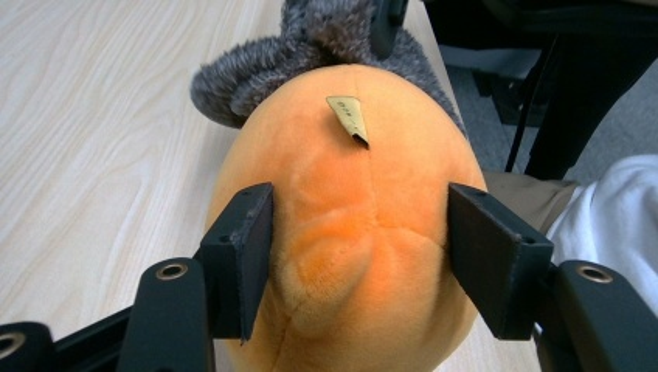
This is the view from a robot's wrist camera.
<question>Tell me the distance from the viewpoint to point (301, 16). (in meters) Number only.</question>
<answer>0.141</answer>
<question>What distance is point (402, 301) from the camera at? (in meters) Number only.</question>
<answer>0.083</answer>
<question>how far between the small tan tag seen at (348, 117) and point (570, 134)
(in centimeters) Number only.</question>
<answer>47.1</answer>
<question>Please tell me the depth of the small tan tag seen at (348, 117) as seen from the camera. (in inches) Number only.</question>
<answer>3.6</answer>
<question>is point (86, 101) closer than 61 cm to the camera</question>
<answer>Yes</answer>
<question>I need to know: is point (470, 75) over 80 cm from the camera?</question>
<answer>Yes</answer>
